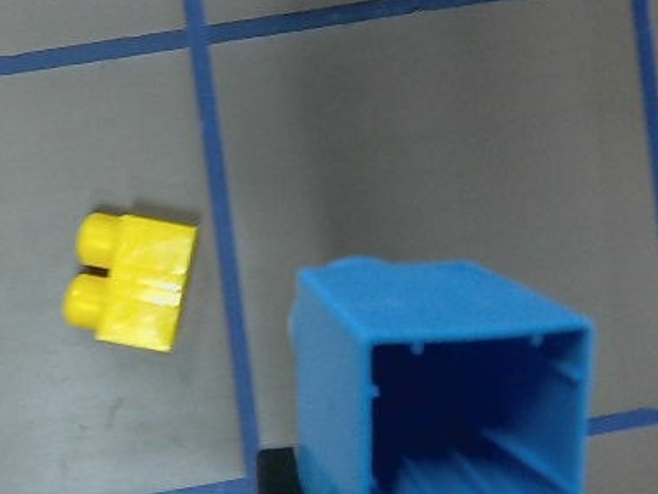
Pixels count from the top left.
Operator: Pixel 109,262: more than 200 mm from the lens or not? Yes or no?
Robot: yes
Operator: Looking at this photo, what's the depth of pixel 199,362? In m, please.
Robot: It's 0.429 m away.
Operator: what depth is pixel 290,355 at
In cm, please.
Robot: Somewhere near 43.5 cm.
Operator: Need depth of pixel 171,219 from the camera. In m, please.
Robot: It's 0.422 m away.
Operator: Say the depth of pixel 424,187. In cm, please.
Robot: Approximately 43.9 cm.
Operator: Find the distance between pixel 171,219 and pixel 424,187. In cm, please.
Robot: 13.6 cm or so.
